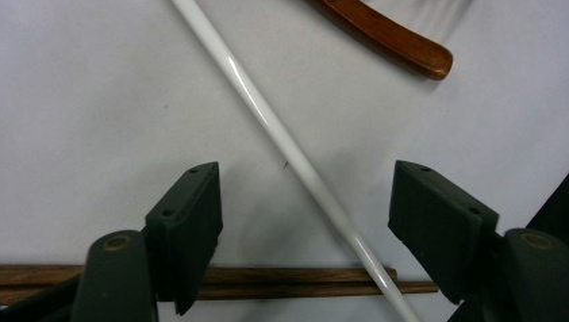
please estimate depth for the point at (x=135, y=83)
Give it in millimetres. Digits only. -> 112
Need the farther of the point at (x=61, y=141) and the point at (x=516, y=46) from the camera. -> point at (x=516, y=46)
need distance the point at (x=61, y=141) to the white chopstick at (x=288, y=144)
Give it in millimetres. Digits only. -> 85
